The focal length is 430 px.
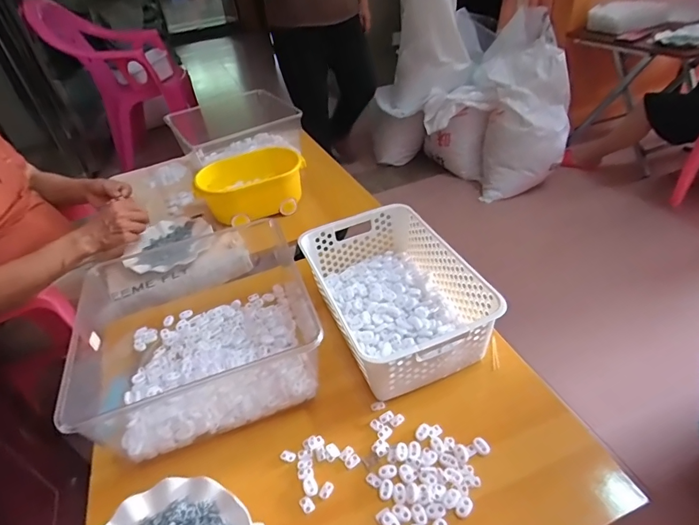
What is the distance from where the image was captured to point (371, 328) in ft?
2.127

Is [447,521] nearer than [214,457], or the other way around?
[447,521]

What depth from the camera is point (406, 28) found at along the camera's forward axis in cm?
183.9

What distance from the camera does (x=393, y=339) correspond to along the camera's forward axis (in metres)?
0.629

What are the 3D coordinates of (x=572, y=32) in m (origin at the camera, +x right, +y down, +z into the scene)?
(0.948, -0.978, 1.828)

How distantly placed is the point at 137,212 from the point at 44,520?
0.595 m

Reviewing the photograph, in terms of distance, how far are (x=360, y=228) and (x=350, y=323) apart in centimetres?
18.4

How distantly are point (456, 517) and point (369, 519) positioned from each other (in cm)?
9.6

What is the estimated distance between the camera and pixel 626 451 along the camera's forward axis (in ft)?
3.223

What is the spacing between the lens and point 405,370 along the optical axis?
54.3 centimetres

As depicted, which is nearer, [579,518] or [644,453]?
[579,518]

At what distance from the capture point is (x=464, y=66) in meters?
1.809

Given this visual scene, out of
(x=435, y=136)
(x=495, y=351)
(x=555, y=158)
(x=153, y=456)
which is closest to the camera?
(x=153, y=456)

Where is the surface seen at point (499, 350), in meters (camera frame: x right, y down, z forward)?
(0.216, 0.126, 0.620)

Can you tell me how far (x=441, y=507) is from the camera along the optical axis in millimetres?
476

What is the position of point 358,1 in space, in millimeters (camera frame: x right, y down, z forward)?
(35, -1037, 1711)

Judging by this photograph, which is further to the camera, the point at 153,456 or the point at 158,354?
the point at 158,354

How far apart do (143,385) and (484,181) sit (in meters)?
1.615

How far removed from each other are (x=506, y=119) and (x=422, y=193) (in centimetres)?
45.7

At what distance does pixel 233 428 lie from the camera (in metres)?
0.566

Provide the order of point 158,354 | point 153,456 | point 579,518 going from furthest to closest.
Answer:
1. point 158,354
2. point 153,456
3. point 579,518

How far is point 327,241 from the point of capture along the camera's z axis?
74.3 cm

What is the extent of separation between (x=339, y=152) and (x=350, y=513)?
186.8cm
